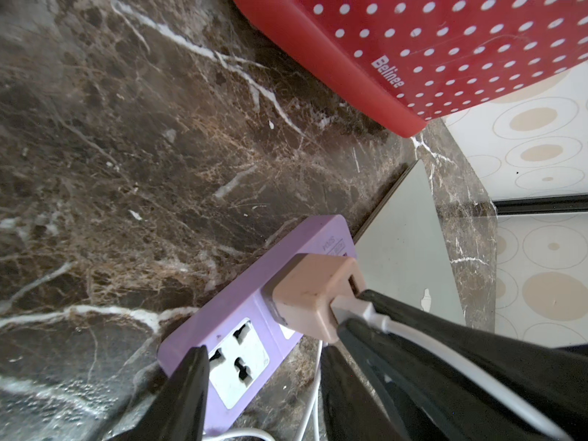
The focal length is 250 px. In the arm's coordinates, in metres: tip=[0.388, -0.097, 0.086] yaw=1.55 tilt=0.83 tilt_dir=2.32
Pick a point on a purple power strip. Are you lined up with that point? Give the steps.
Purple power strip: at (240, 305)
Going straight down, the gripper lands at: (202, 322)
Gap right in the picture ≈ 0.020 m
Gap up in the picture ≈ 0.007 m
Picture right, in the arm's axes = (cos(yaw), sin(yaw)) = (cos(1.55), sin(1.55)) = (0.021, 1.000)
Picture up, in the arm's axes = (-sin(yaw), cos(yaw)) = (-1.000, 0.021)
Move = gap right × picture right + gap up × picture up = 0.020 × (0.021, 1.000) + 0.007 × (-1.000, 0.021) = (-0.007, 0.020) m
Target = tip + move = (0.388, -0.097) + (-0.007, 0.020) = (0.381, -0.077) m
Length of the move = √((-0.007)² + 0.020²) = 0.021 m
Lined up (within 0.02 m)? 0.021 ≥ 0.02, so no
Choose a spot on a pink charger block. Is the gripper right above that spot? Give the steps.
Pink charger block: at (305, 294)
Going straight down, the gripper lands at: (202, 322)
Gap right in the picture ≈ 0.035 m
Gap up in the picture ≈ 0.017 m
Picture right, in the arm's axes = (cos(yaw), sin(yaw)) = (cos(1.55), sin(1.55)) = (0.021, 1.000)
Picture up, in the arm's axes = (-sin(yaw), cos(yaw)) = (-1.000, 0.021)
Move = gap right × picture right + gap up × picture up = 0.035 × (0.021, 1.000) + 0.017 × (-1.000, 0.021) = (-0.016, 0.035) m
Target = tip + move = (0.388, -0.097) + (-0.016, 0.035) = (0.372, -0.062) m
Length of the move = √((-0.016)² + 0.035²) = 0.038 m
Lined up (within 0.02 m)? 0.038 ≥ 0.02, so no
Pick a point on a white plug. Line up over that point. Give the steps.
White plug: at (354, 307)
Going straight down, the gripper lands at: (202, 322)
Gap right in the picture ≈ 0.039 m
Gap up in the picture ≈ 0.015 m
Picture right, in the arm's axes = (cos(yaw), sin(yaw)) = (cos(1.55), sin(1.55)) = (0.021, 1.000)
Picture up, in the arm's axes = (-sin(yaw), cos(yaw)) = (-1.000, 0.021)
Move = gap right × picture right + gap up × picture up = 0.039 × (0.021, 1.000) + 0.015 × (-1.000, 0.021) = (-0.014, 0.039) m
Target = tip + move = (0.388, -0.097) + (-0.014, 0.039) = (0.374, -0.058) m
Length of the move = √((-0.014)² + 0.039²) = 0.041 m
Lined up to begin with (within 0.02 m)? 0.041 ≥ 0.02, so no
